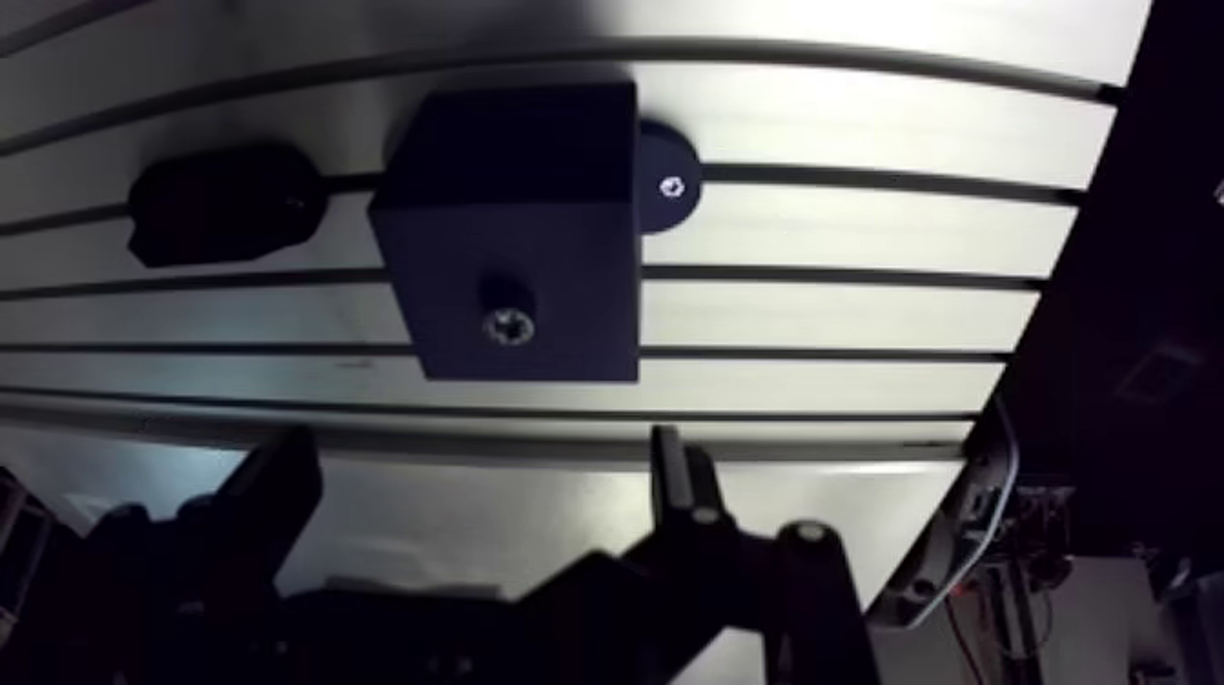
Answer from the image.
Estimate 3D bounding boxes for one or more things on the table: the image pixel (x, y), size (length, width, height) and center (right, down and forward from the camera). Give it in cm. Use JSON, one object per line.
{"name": "dark blue box", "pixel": [503, 221], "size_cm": [7.3, 7.1, 7.7], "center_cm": [-2.7, -3.8, 22.7]}
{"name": "black plastic part", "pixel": [252, 203], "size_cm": [9.8, 3.9, 2.8], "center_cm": [-16.5, -5.8, 25.4]}

